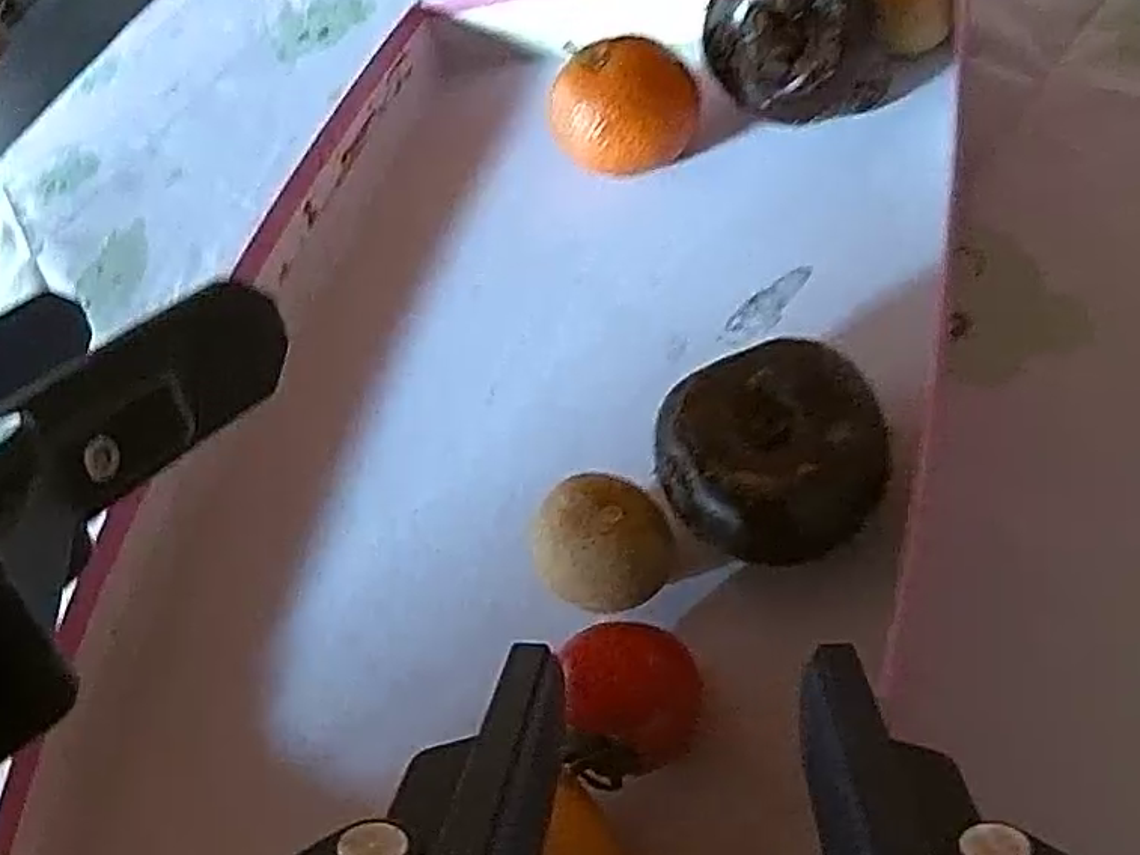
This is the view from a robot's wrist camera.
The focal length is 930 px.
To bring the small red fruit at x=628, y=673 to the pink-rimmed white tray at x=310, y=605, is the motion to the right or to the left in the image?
Left.
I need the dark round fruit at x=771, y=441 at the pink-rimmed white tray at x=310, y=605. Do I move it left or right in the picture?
Left.
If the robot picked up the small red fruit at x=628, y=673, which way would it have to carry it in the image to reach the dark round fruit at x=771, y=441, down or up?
Up.
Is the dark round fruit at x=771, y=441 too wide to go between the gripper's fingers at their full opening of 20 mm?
Yes.
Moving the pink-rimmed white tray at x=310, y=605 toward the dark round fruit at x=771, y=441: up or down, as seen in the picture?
Up.
